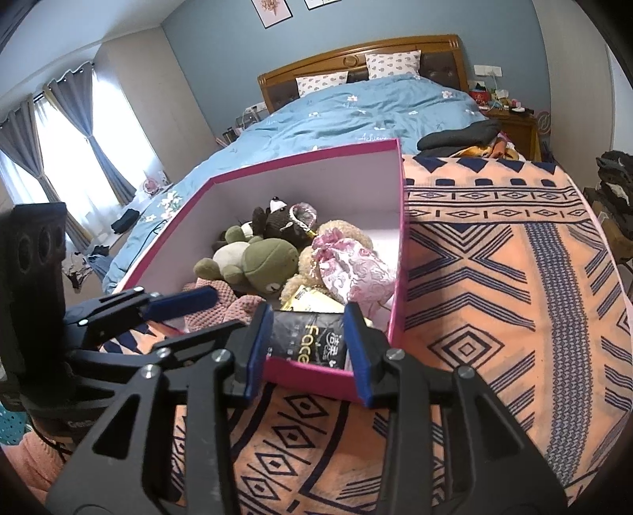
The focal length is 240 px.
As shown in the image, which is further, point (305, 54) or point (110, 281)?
point (305, 54)

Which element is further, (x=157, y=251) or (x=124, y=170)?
(x=124, y=170)

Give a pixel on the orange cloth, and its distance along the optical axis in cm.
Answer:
(494,277), 19.3 cm

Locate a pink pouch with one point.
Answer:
[356,269]

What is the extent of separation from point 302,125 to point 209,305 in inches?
39.02

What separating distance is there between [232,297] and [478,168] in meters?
0.42

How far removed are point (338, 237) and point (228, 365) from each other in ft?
0.56

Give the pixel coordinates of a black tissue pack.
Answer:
(308,340)

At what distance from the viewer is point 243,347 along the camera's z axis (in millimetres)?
83

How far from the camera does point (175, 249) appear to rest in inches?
12.08

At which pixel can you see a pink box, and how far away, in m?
(316, 155), 0.281 m

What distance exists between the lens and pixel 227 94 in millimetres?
2140

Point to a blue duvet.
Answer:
[356,107]

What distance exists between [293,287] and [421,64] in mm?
1905

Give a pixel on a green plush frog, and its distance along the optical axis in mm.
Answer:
(261, 261), 247 mm

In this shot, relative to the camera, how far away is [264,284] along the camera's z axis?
255mm

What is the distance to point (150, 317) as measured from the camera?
0.465ft

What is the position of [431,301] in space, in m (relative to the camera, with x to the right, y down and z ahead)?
(0.120, 0.051, 0.209)

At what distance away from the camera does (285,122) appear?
1444 millimetres

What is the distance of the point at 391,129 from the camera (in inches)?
32.53

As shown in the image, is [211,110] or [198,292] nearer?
[198,292]

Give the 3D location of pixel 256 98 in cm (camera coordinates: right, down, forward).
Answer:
(-50.4, -150.9, 208.5)

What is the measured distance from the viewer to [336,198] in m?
0.32
